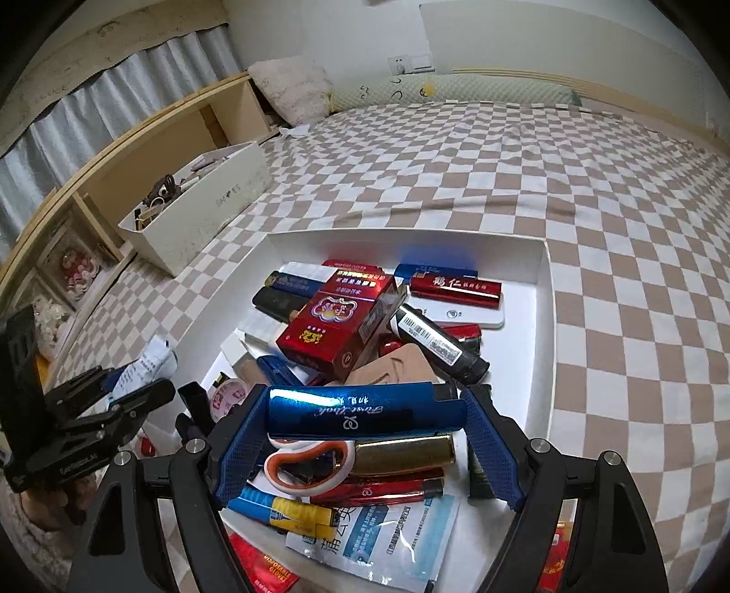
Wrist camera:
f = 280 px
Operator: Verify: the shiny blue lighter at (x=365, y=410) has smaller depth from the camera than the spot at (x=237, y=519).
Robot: yes
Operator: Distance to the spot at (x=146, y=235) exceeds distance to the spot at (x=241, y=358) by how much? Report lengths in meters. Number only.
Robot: 0.124
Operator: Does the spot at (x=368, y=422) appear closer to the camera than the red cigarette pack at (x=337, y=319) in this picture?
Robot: yes
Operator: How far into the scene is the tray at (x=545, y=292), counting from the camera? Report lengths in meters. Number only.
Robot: 0.185
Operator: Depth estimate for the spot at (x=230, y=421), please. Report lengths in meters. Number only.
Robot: 0.083
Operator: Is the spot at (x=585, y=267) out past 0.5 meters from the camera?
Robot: no
